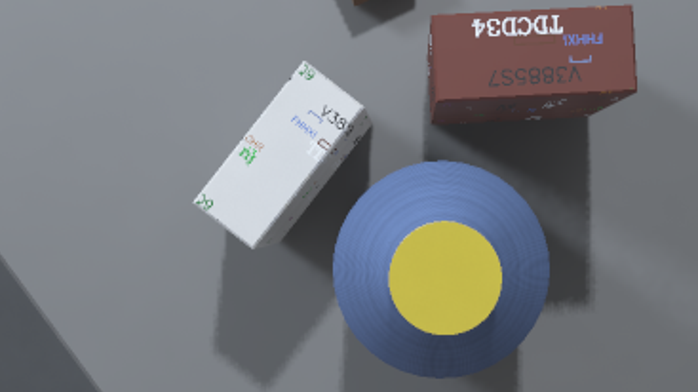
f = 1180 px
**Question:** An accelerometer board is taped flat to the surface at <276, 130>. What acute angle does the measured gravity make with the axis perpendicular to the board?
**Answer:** 0 deg

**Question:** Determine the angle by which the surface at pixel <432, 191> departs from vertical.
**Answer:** 35 deg

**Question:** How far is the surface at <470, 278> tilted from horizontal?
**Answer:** 0 deg

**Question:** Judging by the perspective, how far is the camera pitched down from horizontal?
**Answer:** 87 deg

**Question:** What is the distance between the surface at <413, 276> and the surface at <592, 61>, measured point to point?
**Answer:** 9 cm

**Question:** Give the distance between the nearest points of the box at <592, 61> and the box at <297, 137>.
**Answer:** 2 cm

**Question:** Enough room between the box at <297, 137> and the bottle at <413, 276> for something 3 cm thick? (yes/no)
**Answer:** No

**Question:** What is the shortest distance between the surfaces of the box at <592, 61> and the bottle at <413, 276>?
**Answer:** 2 cm

